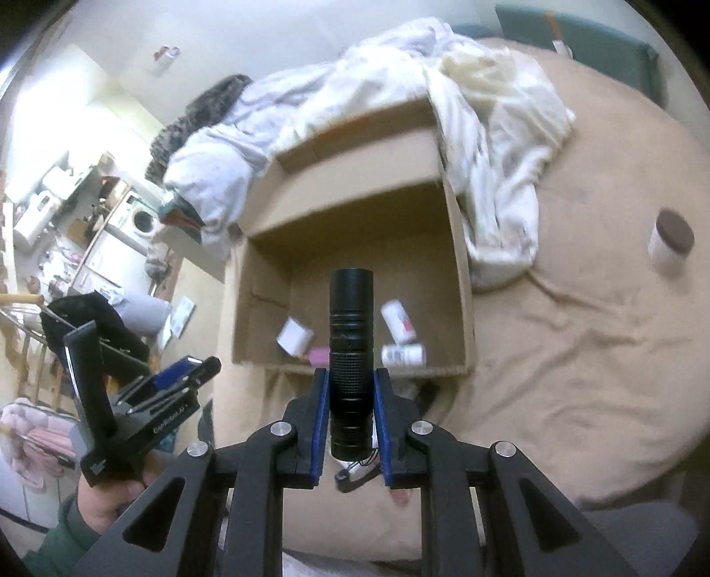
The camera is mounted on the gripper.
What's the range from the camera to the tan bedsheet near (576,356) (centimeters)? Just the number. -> 21.5
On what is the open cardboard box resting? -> The open cardboard box is resting on a bed covered with a tan sheet.
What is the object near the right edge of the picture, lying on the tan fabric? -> It is a small white container with a dark brown lid.
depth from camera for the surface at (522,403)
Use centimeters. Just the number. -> 22.9
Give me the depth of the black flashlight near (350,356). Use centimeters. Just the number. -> 10.9
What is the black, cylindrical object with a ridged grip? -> It appears to be a flashlight.
